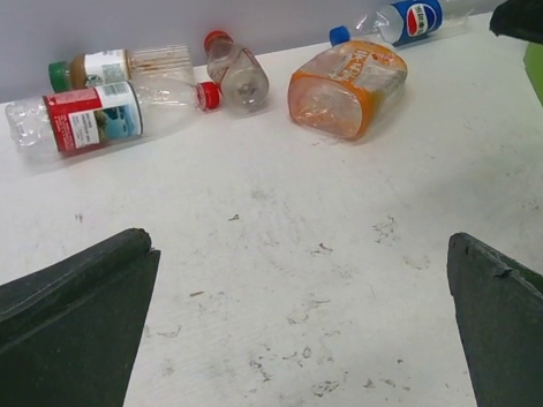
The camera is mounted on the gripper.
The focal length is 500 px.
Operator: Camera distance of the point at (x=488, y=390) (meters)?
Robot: It's 0.110 meters away.
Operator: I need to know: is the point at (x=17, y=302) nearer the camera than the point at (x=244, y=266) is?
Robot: yes
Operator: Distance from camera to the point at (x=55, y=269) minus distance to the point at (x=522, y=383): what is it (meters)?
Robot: Just about 0.021 meters.
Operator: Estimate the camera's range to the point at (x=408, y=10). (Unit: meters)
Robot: Close to 0.689 meters.
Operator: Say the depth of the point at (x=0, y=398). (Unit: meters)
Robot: Roughly 0.083 meters.
